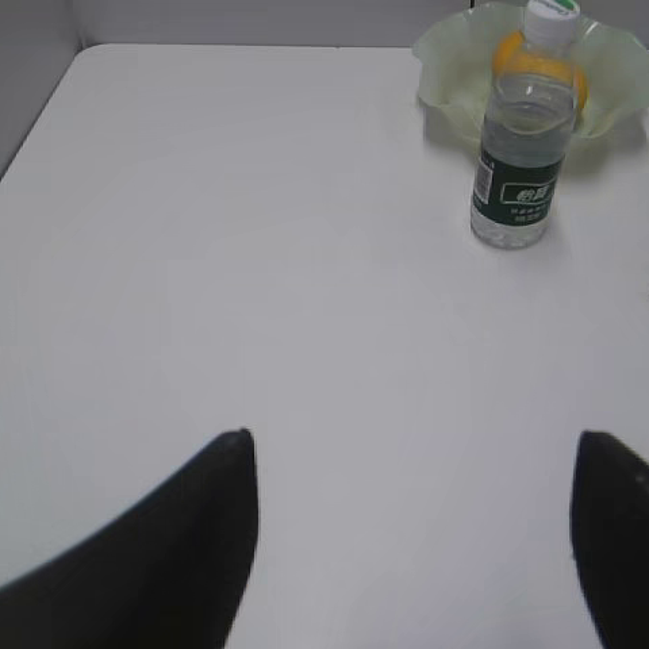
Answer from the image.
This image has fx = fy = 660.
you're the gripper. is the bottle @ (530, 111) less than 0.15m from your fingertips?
no
